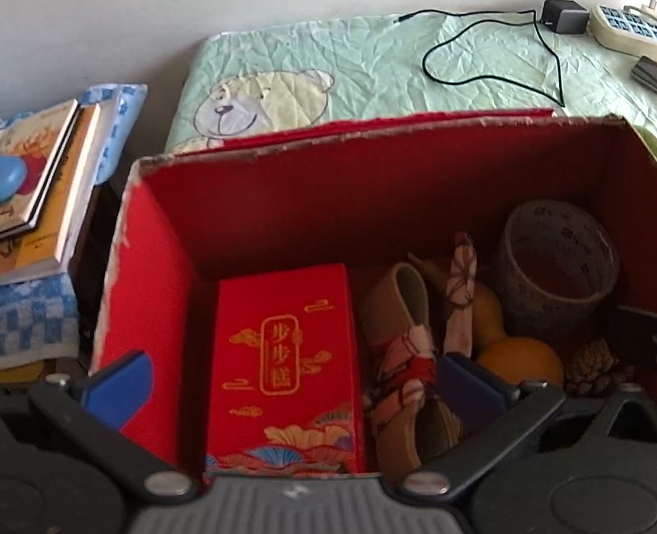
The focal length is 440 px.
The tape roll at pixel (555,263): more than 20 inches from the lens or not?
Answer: no
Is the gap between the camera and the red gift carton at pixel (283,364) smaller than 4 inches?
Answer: no
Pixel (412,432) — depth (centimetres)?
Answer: 21.1 centimetres
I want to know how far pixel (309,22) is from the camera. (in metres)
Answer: 0.538 metres
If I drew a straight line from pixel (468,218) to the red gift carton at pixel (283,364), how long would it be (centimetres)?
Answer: 15.0 centimetres
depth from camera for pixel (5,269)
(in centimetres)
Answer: 35.0 centimetres
